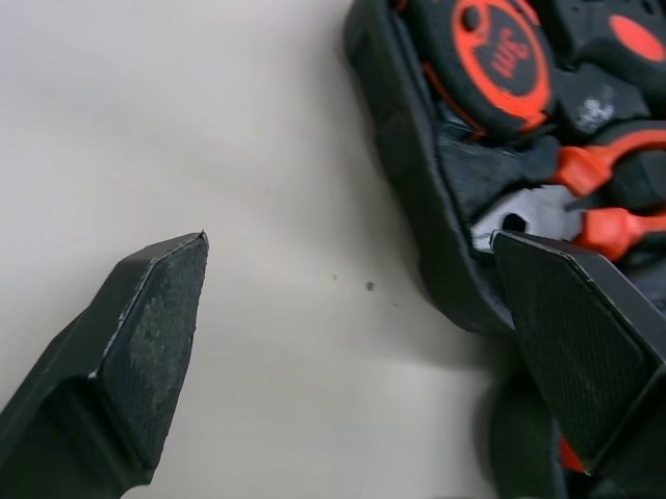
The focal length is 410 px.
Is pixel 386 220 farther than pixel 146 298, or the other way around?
pixel 386 220

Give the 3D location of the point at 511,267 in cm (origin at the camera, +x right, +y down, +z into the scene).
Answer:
(3.9, 0.4, 9.0)

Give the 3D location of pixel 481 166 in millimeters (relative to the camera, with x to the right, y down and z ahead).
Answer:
(45, -25, 127)

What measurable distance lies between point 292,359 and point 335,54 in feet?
0.342

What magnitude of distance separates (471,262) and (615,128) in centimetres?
9.1

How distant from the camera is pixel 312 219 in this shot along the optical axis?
0.126 meters

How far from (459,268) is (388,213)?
0.102ft

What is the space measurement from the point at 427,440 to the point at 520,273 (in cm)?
6.6

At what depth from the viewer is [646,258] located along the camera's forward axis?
0.473 ft

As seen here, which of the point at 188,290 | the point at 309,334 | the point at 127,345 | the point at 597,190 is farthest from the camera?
the point at 597,190

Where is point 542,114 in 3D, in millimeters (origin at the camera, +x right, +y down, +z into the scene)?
(71, -46, 139)

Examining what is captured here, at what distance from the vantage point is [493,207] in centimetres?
12.6

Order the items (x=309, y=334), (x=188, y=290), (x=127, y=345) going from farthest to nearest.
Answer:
(x=309, y=334)
(x=188, y=290)
(x=127, y=345)

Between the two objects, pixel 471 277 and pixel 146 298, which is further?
pixel 471 277

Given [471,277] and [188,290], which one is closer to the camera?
[188,290]

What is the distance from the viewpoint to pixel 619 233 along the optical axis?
14.1 centimetres

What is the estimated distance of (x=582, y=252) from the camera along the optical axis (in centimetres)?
7.4

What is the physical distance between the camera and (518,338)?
0.089 meters

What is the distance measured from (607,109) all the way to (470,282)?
10.0 centimetres

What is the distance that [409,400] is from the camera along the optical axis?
0.125 meters

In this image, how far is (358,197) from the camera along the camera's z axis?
13.4cm

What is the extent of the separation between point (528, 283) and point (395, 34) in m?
0.087

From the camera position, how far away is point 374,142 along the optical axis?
0.468 feet
